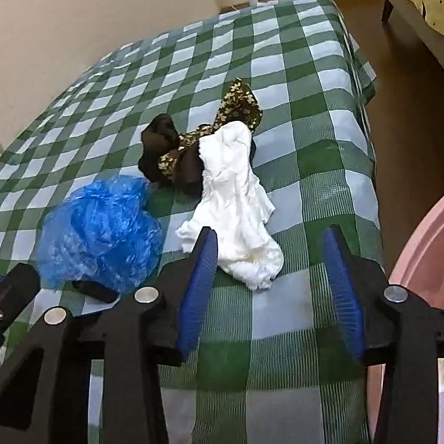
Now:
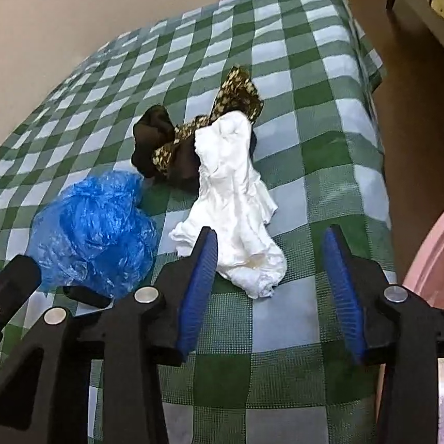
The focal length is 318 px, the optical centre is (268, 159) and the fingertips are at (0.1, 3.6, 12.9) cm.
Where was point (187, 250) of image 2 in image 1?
[191, 247]
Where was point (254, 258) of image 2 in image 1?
[254, 253]
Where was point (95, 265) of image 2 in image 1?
[104, 261]
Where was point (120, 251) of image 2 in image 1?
[127, 249]
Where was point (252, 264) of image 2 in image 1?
[252, 258]
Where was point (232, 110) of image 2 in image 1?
[234, 120]
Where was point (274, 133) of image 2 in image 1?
[273, 142]
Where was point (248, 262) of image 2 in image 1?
[248, 257]
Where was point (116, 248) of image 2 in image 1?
[124, 246]
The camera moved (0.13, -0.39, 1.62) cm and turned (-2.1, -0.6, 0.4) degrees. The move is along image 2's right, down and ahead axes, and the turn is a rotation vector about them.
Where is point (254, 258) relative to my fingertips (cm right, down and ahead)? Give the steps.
Same point in image 1: (254, 253)
Lens distortion: too large to triangulate
Depth: about 13.6 cm
Right of the camera: about -0.6 cm
Down from the camera: about 4.4 cm
Offset = (right, down, depth) - fingertips = (-0.6, 4.4, 13.6) - (0.1, 3.6, 12.9) = (-0.7, 0.8, 0.7) cm
Between the fingers? yes
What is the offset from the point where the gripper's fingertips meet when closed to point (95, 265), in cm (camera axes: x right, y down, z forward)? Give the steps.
Same point in image 1: (104, 261)
Lens distortion: too large to triangulate
Depth: about 15.0 cm
Right of the camera: about -9.6 cm
Down from the camera: about 5.9 cm
Offset = (right, down, depth) - fingertips = (-9.6, 5.9, 15.0) - (0.1, 3.6, 12.9) = (-9.7, 2.3, 2.1) cm
Between the fingers? no
